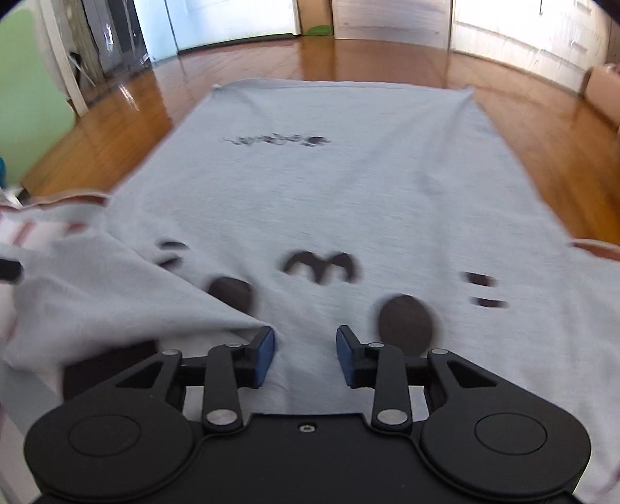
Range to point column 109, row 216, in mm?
255 millimetres
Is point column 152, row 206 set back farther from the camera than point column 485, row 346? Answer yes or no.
yes
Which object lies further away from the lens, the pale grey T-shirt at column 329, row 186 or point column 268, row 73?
point column 268, row 73
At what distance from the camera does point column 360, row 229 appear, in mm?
215 millimetres
